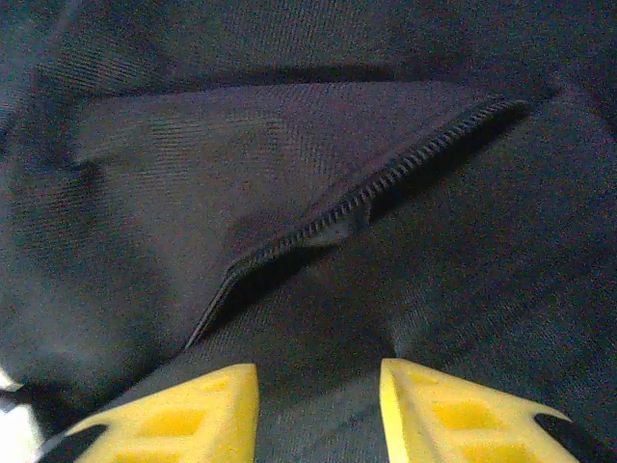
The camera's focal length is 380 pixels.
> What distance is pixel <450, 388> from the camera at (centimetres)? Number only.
7.4
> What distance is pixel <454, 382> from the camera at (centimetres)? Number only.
7.6
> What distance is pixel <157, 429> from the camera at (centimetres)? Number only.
6.9
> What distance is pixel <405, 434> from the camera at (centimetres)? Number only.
7.1
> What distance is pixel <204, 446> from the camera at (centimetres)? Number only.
5.8
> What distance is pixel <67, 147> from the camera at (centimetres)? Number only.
10.6
